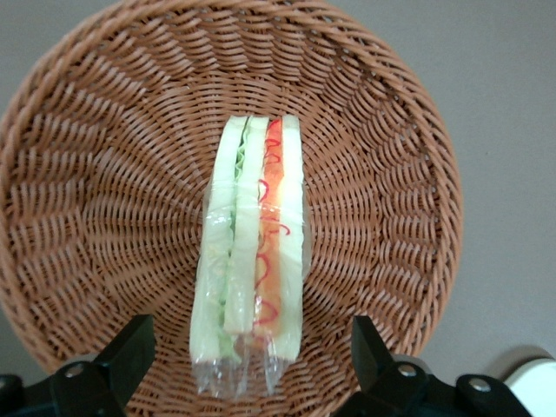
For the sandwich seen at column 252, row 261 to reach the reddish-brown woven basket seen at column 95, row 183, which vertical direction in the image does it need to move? up
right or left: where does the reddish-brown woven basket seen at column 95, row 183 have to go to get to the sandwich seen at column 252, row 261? right
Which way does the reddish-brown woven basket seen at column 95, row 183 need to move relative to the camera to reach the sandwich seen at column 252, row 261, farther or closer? closer
